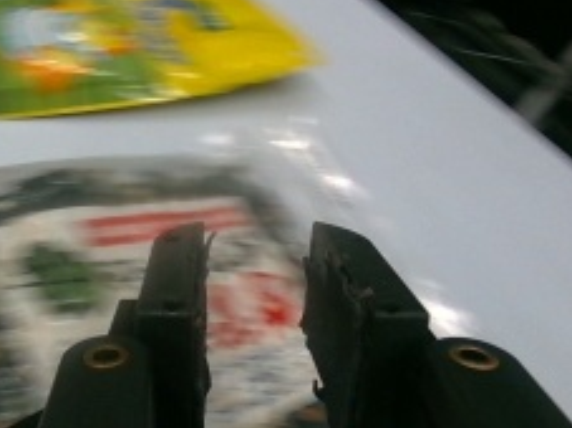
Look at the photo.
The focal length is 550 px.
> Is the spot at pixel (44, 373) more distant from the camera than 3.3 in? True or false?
true
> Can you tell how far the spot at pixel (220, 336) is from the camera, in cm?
22.2 cm
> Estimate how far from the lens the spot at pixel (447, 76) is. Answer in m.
0.450 m
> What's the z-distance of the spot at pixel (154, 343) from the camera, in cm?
6.8 cm
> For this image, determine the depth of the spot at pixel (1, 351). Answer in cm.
19.1 cm
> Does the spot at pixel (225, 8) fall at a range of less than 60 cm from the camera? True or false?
true
